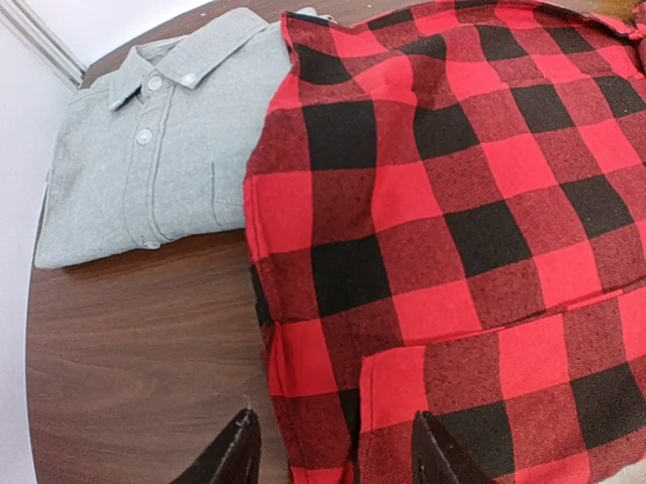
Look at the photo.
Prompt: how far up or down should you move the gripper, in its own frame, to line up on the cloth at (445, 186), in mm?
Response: The up/down move of the end effector in its own frame that lines it up with the cloth at (445, 186) is 44 mm up.

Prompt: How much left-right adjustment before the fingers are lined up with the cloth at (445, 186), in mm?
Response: The left-right offset of the cloth at (445, 186) with respect to the end effector is 64 mm to the right.

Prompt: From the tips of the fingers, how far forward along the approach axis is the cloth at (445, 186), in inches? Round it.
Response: In the gripper's forward direction, the gap from the tips to the cloth at (445, 186) measures 5 in.

